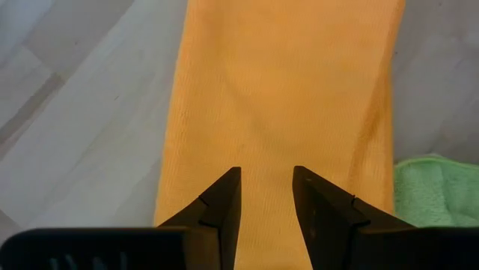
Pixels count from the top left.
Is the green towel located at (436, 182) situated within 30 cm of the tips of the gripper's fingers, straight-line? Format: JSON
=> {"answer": true}
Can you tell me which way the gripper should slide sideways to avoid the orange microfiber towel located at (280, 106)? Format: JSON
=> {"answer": "left"}
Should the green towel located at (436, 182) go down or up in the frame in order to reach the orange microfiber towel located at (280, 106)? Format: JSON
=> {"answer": "up"}
